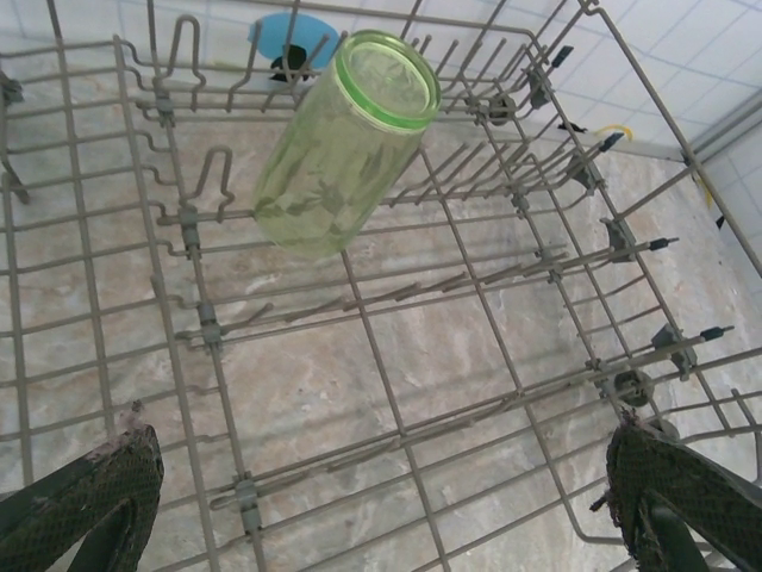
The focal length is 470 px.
Move the jaws to point at the shorter green tumbler at column 350, row 140: how far each way, in mm?
=> Left: 18 millimetres, up: 28 millimetres.
Tell me whether the jaws would still fall short of the shorter green tumbler at column 350, row 140 once pushed 80 millimetres along their axis. Reply YES or NO.
=> YES.
